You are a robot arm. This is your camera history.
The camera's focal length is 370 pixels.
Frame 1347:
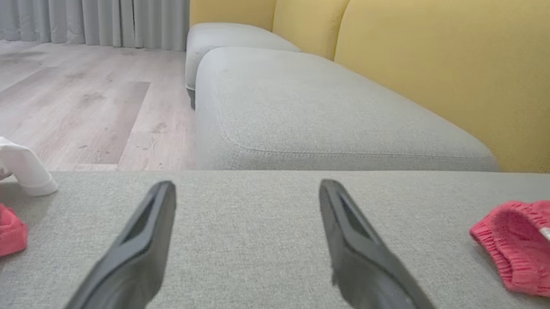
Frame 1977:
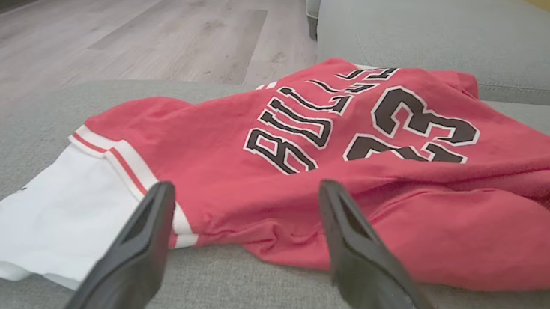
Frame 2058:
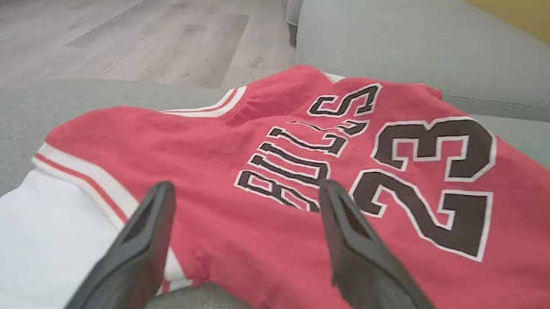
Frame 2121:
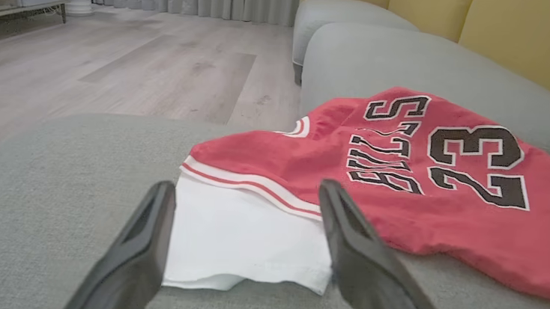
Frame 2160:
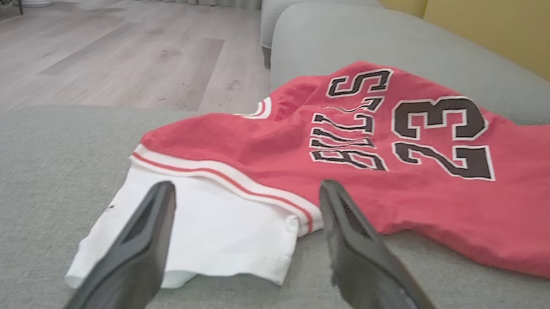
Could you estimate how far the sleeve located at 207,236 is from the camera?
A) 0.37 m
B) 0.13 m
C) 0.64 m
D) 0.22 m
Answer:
D
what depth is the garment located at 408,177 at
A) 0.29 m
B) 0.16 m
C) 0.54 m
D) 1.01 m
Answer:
A
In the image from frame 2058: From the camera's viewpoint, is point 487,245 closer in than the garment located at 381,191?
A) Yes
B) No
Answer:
A
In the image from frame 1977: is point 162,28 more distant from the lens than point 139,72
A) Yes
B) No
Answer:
A
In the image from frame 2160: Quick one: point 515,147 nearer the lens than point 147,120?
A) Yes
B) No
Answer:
A
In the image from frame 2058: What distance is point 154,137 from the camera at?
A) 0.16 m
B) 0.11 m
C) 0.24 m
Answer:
C
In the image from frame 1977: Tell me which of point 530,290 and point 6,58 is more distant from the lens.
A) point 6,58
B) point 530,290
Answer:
A
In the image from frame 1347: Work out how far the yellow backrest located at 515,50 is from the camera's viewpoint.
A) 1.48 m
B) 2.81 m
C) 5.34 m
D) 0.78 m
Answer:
D
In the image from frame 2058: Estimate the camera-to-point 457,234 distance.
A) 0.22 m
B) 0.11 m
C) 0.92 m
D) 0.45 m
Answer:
A
